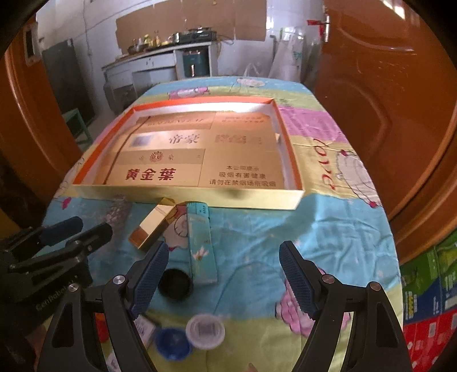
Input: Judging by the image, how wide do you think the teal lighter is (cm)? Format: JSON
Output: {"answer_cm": 2.1}
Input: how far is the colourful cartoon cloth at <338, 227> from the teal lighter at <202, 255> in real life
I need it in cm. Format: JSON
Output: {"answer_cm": 15.0}
